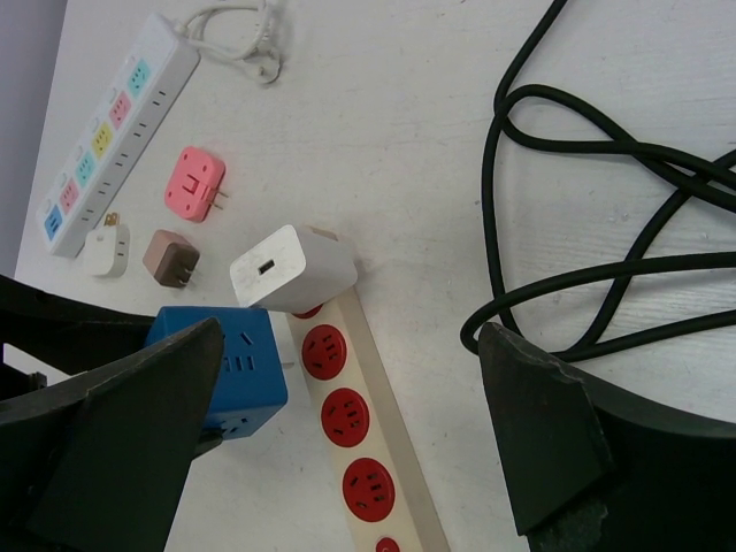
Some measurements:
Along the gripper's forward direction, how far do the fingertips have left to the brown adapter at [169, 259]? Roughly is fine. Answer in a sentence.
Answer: The fingertips would draw even with the brown adapter at [169, 259] after a forward move of 19 centimetres.
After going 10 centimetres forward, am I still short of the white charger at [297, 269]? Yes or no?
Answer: no
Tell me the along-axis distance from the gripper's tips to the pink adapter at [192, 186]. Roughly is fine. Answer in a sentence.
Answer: In the pointing direction, the distance still to close between the jaws and the pink adapter at [192, 186] is 26 centimetres.
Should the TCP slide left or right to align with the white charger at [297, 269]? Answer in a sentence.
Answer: With respect to the fingers, the white charger at [297, 269] is located on the left.
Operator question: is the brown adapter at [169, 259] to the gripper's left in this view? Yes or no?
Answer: yes
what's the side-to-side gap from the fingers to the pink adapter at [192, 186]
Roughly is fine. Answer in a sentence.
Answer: The TCP must translate sideways to align with the pink adapter at [192, 186], by 16 centimetres to the left.
